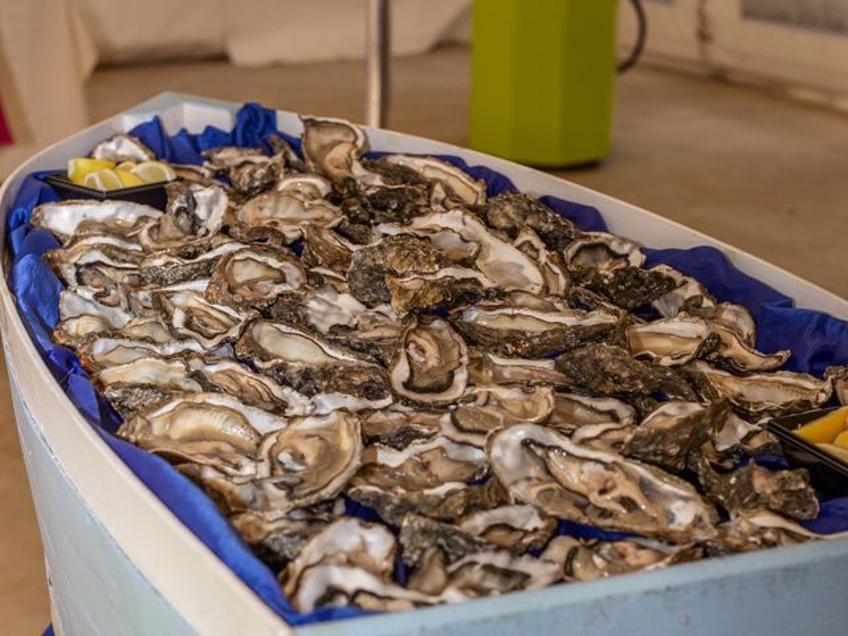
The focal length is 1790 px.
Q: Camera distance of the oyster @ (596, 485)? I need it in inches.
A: That's 36.9 inches.
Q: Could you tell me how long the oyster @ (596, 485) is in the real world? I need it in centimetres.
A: 12.5 centimetres, roughly.
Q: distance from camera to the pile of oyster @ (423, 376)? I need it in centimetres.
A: Depth: 104.7 centimetres.
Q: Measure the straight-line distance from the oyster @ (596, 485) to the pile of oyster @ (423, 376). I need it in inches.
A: Best guess: 6.0 inches.
